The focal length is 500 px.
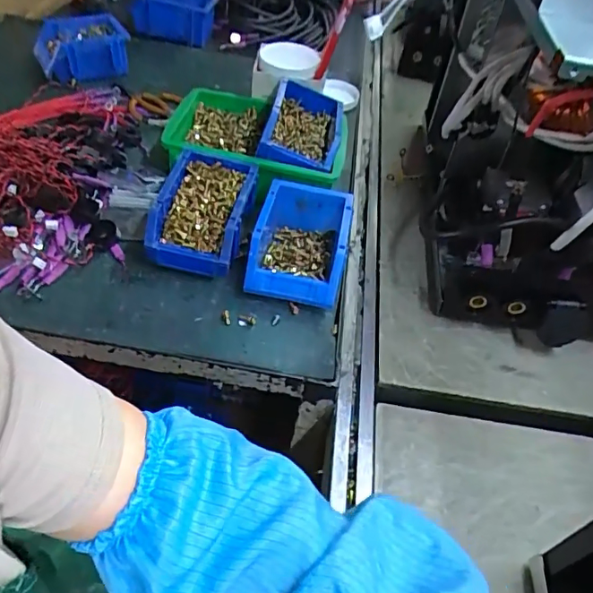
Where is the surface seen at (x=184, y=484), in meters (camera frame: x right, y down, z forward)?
(-0.058, 0.097, 0.259)

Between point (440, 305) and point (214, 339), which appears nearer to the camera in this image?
point (214, 339)

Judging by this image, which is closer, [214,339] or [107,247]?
[214,339]

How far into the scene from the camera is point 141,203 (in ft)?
2.179

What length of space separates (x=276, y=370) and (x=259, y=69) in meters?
0.481

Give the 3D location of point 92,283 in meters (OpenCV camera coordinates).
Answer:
(-0.239, -0.015, 0.588)

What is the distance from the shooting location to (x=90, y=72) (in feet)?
2.875

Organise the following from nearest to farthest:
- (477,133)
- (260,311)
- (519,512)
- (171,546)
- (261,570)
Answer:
(171,546)
(261,570)
(519,512)
(260,311)
(477,133)

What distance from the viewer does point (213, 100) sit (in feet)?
2.560

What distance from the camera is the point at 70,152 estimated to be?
26.49 inches

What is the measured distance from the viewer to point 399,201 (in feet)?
2.655

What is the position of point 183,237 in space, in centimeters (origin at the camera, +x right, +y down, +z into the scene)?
(-13.4, -6.9, 59.0)

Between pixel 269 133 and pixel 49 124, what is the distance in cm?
34.1

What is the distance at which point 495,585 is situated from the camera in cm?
43.9

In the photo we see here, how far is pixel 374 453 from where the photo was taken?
50.4cm

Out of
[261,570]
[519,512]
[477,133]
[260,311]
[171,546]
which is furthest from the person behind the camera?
[477,133]

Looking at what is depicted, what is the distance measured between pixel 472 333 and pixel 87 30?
809 millimetres

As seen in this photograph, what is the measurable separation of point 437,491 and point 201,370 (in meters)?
0.269

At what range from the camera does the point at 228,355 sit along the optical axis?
538 mm

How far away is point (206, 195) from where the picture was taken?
0.628 metres

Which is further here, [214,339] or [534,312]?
[534,312]

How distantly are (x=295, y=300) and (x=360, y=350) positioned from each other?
0.100m

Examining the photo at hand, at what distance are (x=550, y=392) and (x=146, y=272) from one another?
1.631ft
